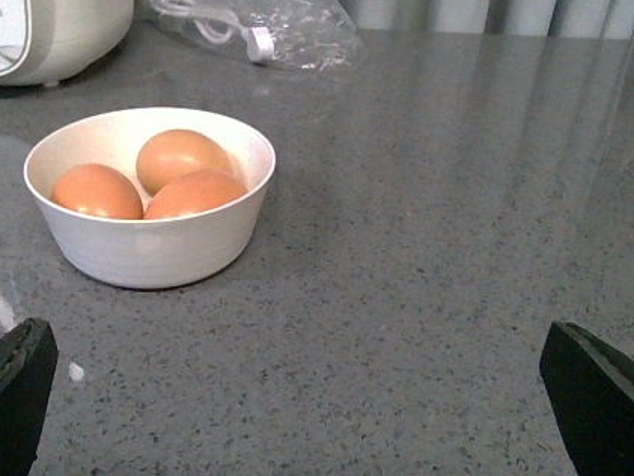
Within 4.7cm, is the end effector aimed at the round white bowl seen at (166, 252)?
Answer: no
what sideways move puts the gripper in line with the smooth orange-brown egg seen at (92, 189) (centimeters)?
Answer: left: 7.4cm
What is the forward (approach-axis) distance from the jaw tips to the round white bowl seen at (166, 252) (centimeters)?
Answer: 13.2cm
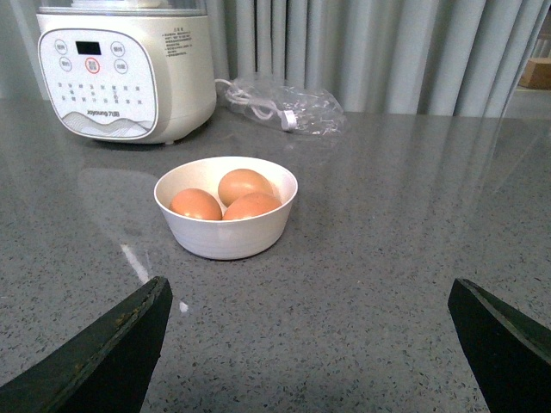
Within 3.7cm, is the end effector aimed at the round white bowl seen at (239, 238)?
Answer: no
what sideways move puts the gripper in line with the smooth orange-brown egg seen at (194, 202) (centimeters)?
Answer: left: 7.3cm
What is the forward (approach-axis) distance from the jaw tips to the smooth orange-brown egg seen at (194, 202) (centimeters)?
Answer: 16.1cm
